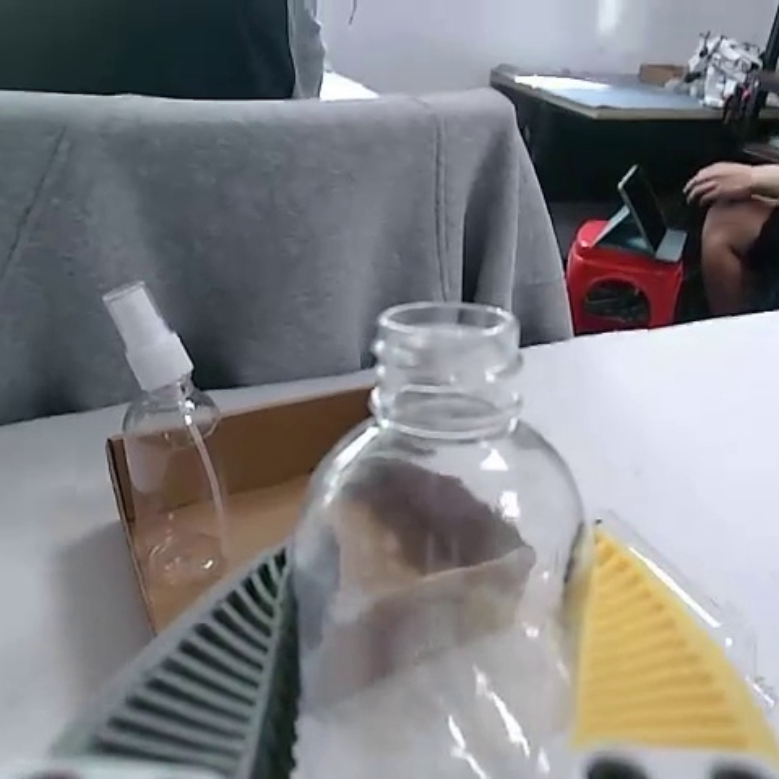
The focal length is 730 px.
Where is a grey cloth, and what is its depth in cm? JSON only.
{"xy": [275, 223], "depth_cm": 48.0}
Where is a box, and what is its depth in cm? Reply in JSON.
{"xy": [268, 450], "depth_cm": 42.5}
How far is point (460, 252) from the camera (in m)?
0.54
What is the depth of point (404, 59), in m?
2.22
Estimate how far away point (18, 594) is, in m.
0.35
